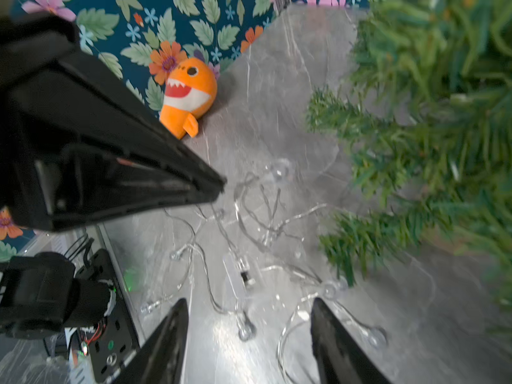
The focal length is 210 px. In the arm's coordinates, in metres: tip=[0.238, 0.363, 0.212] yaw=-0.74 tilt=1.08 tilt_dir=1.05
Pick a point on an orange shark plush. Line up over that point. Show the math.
Orange shark plush: at (189, 98)
Where the gripper would land: (308, 327)
Gap right in the image ≈ -0.169 m
Gap up in the image ≈ 0.374 m
Image right, in the arm's axes = (cos(yaw), sin(yaw)) = (cos(-0.74), sin(-0.74)) = (0.738, -0.674)
Image up, in the arm's axes = (-sin(yaw), cos(yaw)) = (0.674, 0.738)
Move = gap right × image right + gap up × image up = -0.169 × (0.738, -0.674) + 0.374 × (0.674, 0.738) = (0.127, 0.390) m
Goal = tip + move = (0.238, 0.363) + (0.127, 0.390) = (0.365, 0.753) m
Distance to move = √(0.127² + 0.390²) = 0.410 m
Lined up already (within 0.02 m)? 0.410 ≥ 0.02, so no
